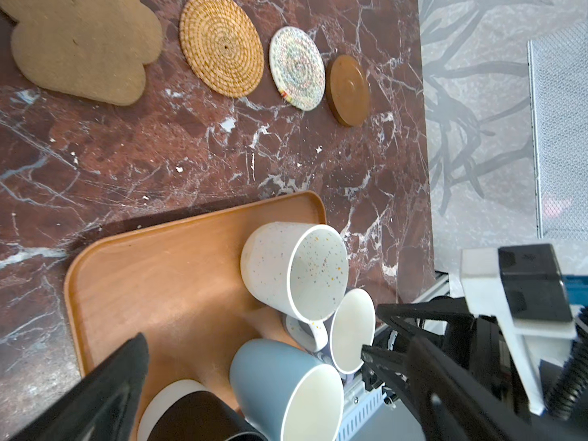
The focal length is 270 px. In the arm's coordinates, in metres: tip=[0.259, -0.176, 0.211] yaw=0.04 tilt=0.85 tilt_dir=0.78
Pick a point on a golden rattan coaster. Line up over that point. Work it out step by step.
Golden rattan coaster: at (217, 31)
Where the gripper would land: (131, 271)
Error right in the image ≈ 0.079 m
Error up in the image ≈ 0.239 m
Image right, in the arm's axes = (cos(yaw), sin(yaw)) = (cos(0.04), sin(0.04)) = (0.999, 0.040)
Image up, in the arm's axes = (-sin(yaw), cos(yaw)) = (-0.040, 0.999)
Move = error right * image right + error up * image up = 0.079 * (0.999, 0.040) + 0.239 * (-0.040, 0.999) = (0.069, 0.242) m
New position = tip + move = (0.259, -0.176) + (0.069, 0.242) = (0.328, 0.066) m
Length of the move = sqrt(0.069^2 + 0.242^2) = 0.252 m
Lined up before the move (within 0.02 m)? 0.252 >= 0.02, so no
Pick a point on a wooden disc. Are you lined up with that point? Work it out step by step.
Wooden disc: at (346, 85)
Where the gripper would land: (131, 271)
Error right in the image ≈ 0.313 m
Error up in the image ≈ 0.249 m
Image right, in the arm's axes = (cos(yaw), sin(yaw)) = (cos(0.04), sin(0.04)) = (0.999, 0.040)
Image up, in the arm's axes = (-sin(yaw), cos(yaw)) = (-0.040, 0.999)
Move = error right * image right + error up * image up = 0.313 * (0.999, 0.040) + 0.249 * (-0.040, 0.999) = (0.303, 0.261) m
New position = tip + move = (0.259, -0.176) + (0.303, 0.261) = (0.562, 0.085) m
Length of the move = sqrt(0.303^2 + 0.261^2) = 0.400 m
Lined up (within 0.02 m)? 0.400 >= 0.02, so no
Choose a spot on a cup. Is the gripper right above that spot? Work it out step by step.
Cup: at (287, 387)
Where the gripper would land: (131, 271)
Error right in the image ≈ 0.102 m
Error up in the image ≈ -0.092 m
Image right, in the arm's axes = (cos(yaw), sin(yaw)) = (cos(0.04), sin(0.04)) = (0.999, 0.040)
Image up, in the arm's axes = (-sin(yaw), cos(yaw)) = (-0.040, 0.999)
Move = error right * image right + error up * image up = 0.102 * (0.999, 0.040) + (-0.092) * (-0.040, 0.999) = (0.106, -0.088) m
New position = tip + move = (0.259, -0.176) + (0.106, -0.088) = (0.365, -0.264) m
Length of the move = sqrt(0.106^2 + (-0.088)^2) = 0.138 m
Lined up (within 0.02 m)? 0.138 >= 0.02, so no
